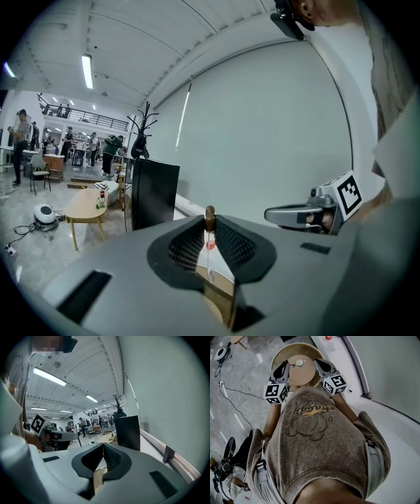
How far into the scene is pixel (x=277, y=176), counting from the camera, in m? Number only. 0.59
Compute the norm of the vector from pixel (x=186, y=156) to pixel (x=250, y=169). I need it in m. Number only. 0.80
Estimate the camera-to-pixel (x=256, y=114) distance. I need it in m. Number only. 0.72
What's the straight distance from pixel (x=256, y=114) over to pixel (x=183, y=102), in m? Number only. 1.36
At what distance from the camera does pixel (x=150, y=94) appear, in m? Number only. 2.24
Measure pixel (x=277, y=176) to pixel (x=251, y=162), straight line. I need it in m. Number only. 0.22
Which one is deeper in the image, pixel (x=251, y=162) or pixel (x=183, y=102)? pixel (x=183, y=102)
